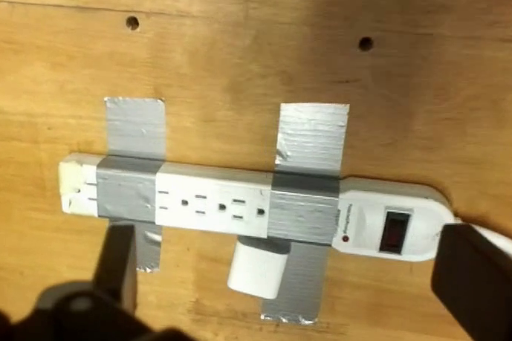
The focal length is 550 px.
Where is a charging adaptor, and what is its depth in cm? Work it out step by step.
Position in the image: (256, 267)
Edges: (250, 295), (264, 239)
Span in the image = √((264 − 250)² + (295 − 239)²) = 58 px
True span ≈ 4.6 cm
Depth = focal length × true span / span in the image = 550 × 4.6 / 58 = 43.6 cm
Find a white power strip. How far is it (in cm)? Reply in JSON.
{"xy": [209, 200], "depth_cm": 40.1}
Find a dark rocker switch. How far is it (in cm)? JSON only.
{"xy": [395, 231], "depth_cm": 37.4}
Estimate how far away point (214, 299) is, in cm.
47.2
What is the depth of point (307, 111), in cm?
38.4
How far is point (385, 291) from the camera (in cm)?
43.2
